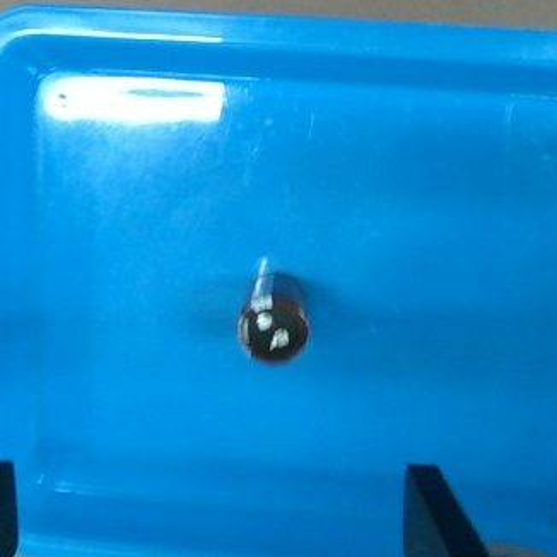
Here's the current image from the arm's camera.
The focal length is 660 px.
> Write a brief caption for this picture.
Small dark cylinder in a blue tray
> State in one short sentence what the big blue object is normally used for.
It is a tray, normally used for holding or carrying things.
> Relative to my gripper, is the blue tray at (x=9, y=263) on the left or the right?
left
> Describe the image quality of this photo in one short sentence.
The photo is slightly soft and grainy, with a bright glare at the upper left.
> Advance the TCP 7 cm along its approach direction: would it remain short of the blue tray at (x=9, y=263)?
Yes.
